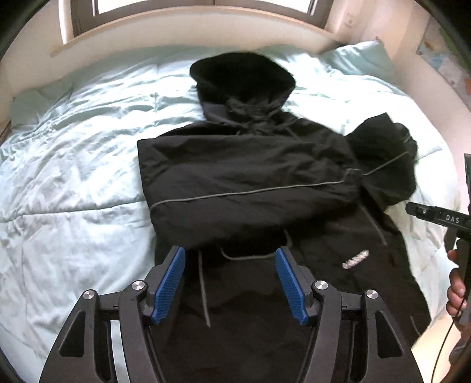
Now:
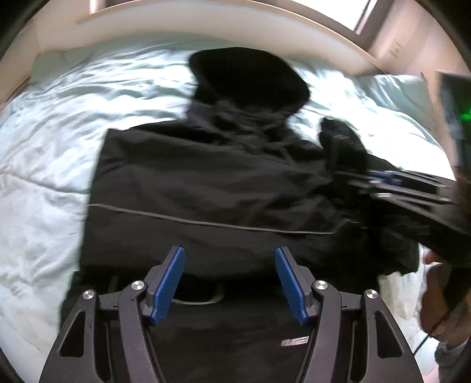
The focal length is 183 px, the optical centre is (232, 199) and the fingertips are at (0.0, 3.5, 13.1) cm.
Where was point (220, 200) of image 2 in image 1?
[263, 173]
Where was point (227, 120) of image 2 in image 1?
[242, 114]
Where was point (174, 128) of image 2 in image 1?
[203, 127]
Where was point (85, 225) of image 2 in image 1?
[152, 226]
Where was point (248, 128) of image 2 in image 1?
[258, 117]
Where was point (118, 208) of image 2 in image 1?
[188, 198]
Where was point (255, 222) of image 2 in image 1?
[292, 181]
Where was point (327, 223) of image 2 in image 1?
[337, 174]
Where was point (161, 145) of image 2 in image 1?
[202, 142]
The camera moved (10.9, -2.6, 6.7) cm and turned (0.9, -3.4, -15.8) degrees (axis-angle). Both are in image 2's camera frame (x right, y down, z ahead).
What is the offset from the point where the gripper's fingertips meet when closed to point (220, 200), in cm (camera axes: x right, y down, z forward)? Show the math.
Match in image 1: (263, 173)
Lens distortion: small
With the camera's turn undone = (263, 173) rotated by (-0.9, 3.4, 15.8) degrees = (280, 187)
Disparity in x = 280 - 220 = 60 px
Pixels from centre = 280 - 232 = 48 px
Depth = (focal length · move right - pixels from centre · move ahead) / disparity = (183 · 10.9 - 48 · 6.7) / 60 = (1994.7 - 321.6) / 60 = 1673.1 / 60 = 27.9 cm
Right of the camera = (x - centre x) · depth / focal length = (220 - 232) · 27.9 / 183 = -1.8 cm
Down from the camera = (y - centre y) · depth / focal length = (200 - 199) · 27.9 / 183 = 0.2 cm
Offset = (right, down, depth) - fingertips = (-1.8, 0.2, 27.9) - (0.0, 3.5, 13.1) = (-1.8, -3.3, 14.8) cm
Between the fingers? no
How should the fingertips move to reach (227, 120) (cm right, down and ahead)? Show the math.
Match in image 1: (242, 114)
Lens distortion: too large to triangulate
Depth ≈ 32.4 cm
Right of the camera ≈ -0.9 cm
Down from the camera ≈ -15.0 cm
Offset = (right, down, depth) - fingertips = (-0.9, -15.0, 32.4) - (0.0, 3.5, 13.1) = (-0.9, -18.5, 19.3) cm
Between the fingers? no
